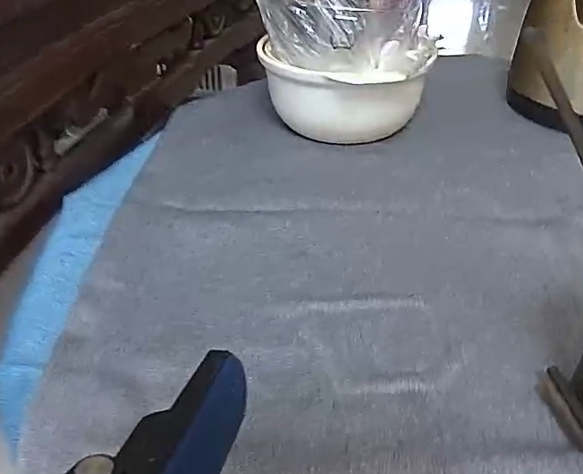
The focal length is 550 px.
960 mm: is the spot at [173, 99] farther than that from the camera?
No.
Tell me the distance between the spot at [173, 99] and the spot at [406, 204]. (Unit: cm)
That's roughly 34.5 cm.
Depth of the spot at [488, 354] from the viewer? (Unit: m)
It's roughly 0.320 m from the lens.
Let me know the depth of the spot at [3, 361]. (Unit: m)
Roughly 0.337 m.
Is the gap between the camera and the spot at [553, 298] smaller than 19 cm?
No.
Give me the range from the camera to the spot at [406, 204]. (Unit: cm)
It's roughly 45.2 cm from the lens.
